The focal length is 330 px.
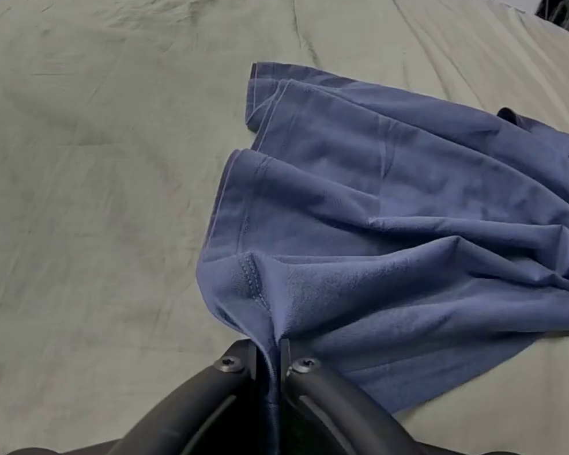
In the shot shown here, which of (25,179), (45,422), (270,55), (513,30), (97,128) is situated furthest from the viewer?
(513,30)

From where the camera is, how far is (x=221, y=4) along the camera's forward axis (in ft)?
1.310

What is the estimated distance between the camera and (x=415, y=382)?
0.497ft

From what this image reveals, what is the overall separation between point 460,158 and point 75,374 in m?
0.286

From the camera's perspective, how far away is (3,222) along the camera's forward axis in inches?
7.20

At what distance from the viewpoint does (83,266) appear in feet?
0.578

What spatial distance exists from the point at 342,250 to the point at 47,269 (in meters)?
0.182

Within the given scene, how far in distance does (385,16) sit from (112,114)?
1.416 feet

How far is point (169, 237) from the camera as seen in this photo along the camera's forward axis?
7.64 inches

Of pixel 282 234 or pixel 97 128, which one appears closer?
pixel 282 234

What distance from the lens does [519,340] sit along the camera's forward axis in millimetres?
166

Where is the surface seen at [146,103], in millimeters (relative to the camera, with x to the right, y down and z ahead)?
(-123, -110, 261)

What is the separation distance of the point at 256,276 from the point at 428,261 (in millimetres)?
90

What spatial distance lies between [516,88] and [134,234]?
500mm

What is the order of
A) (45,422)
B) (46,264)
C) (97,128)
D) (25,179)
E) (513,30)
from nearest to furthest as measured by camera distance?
(45,422) → (46,264) → (25,179) → (97,128) → (513,30)

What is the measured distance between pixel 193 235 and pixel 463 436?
198mm

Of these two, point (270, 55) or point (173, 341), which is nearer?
point (173, 341)

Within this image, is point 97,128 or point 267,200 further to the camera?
point 97,128

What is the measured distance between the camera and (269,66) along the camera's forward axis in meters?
0.275

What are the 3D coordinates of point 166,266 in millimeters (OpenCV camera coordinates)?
(-69, 24, 183)

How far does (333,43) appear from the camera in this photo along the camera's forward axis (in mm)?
351

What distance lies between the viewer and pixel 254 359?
97mm

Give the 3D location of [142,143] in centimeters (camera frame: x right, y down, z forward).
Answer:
(-11.1, -6.5, 23.5)
